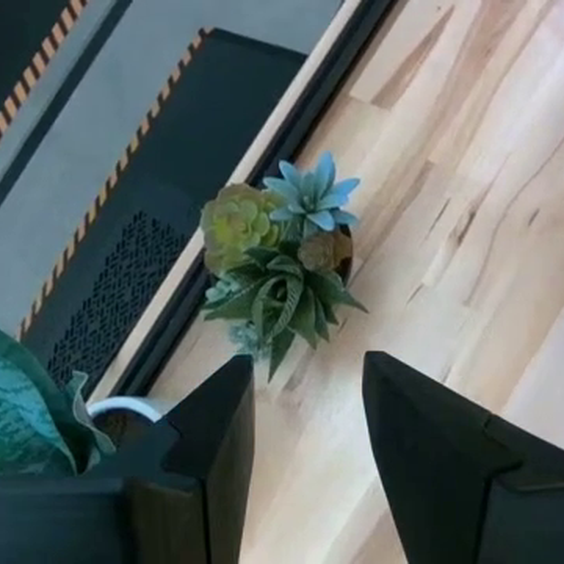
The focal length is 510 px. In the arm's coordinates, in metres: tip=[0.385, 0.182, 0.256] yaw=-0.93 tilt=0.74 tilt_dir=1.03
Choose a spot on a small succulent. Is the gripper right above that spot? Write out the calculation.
Small succulent: at (279, 259)
Where the gripper would land: (402, 431)
Offset right in the image ≈ -0.053 m
Offset up in the image ≈ 0.092 m
Image right, in the arm's axes = (cos(yaw), sin(yaw)) = (cos(-0.93), sin(-0.93)) = (0.598, -0.802)
Image up, in the arm's axes = (-sin(yaw), cos(yaw)) = (0.802, 0.598)
Move = offset right × image right + offset up × image up = -0.053 × (0.598, -0.802) + 0.092 × (0.802, 0.598) = (0.042, 0.098) m
Goal = tip + move = (0.385, 0.182) + (0.042, 0.098) = (0.427, 0.280) m
Length of the move = √(0.042² + 0.098²) = 0.107 m
Lined up (within 0.02 m)? 0.107 ≥ 0.02, so no
